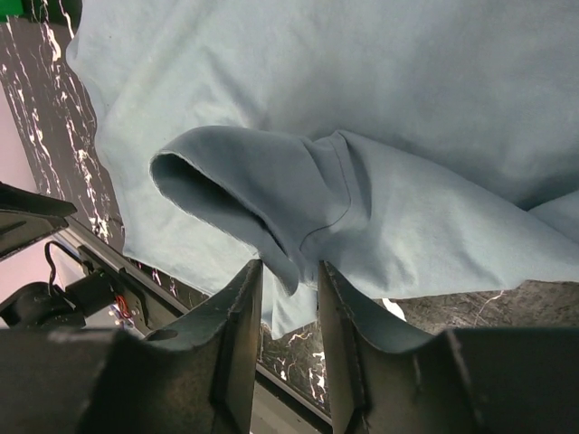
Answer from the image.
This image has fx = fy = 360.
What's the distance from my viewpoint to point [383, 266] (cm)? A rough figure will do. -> 22 cm
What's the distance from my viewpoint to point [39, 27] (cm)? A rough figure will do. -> 43 cm
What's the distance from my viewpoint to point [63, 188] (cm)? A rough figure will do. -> 60 cm
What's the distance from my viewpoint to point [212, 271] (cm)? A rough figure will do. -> 40 cm
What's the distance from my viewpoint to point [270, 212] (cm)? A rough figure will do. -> 19 cm
